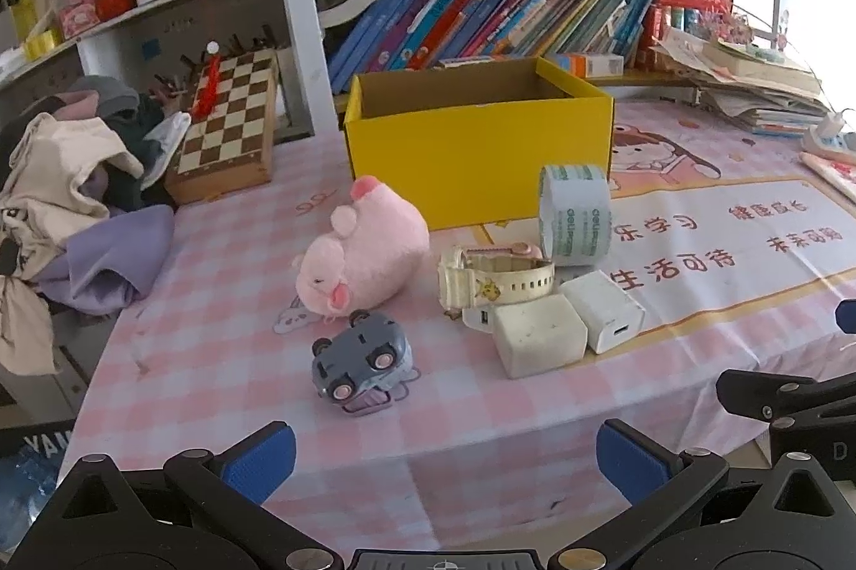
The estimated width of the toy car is 6.0 cm.
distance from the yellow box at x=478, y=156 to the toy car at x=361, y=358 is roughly 21.8 cm
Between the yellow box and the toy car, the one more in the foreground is the toy car.
